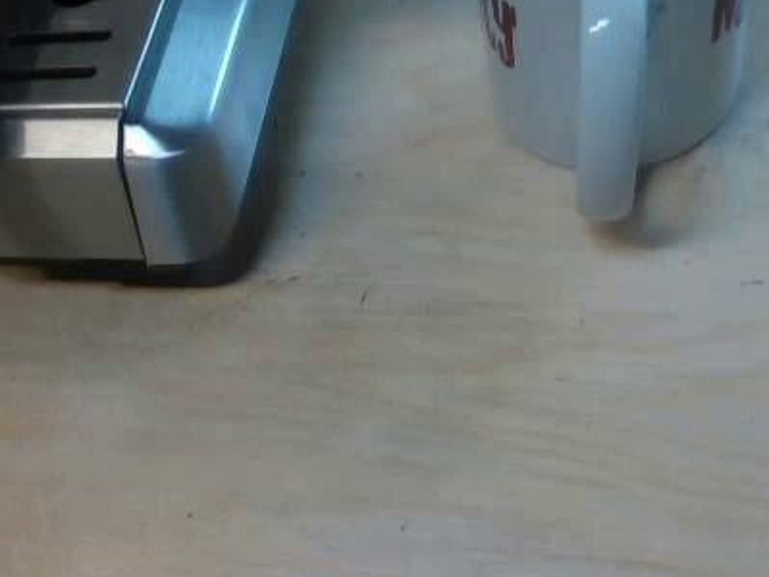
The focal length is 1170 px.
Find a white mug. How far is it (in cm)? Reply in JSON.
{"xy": [615, 56], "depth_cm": 29.4}
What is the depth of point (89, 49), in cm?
35.2
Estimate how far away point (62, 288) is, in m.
0.382
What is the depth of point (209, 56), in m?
0.351
